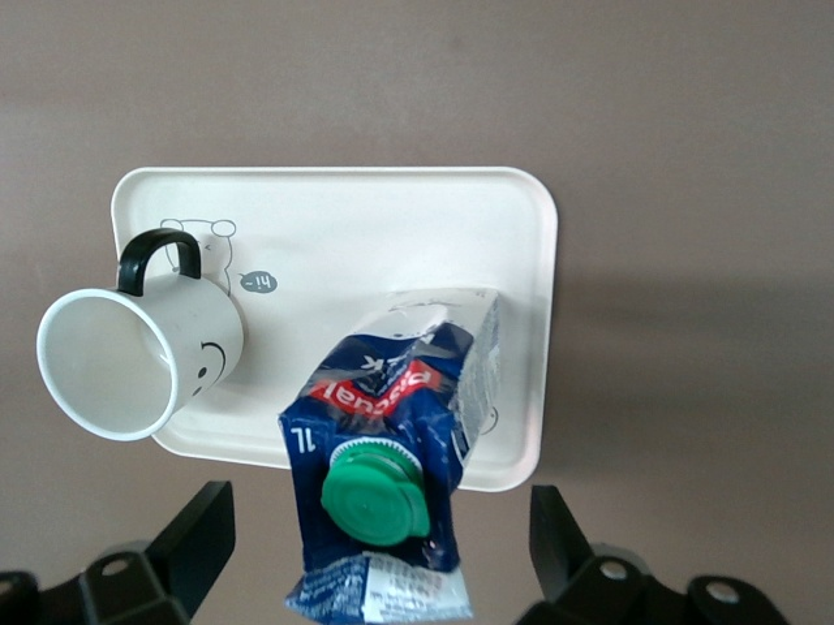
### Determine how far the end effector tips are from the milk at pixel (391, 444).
About 0.026 m from the milk at pixel (391, 444).

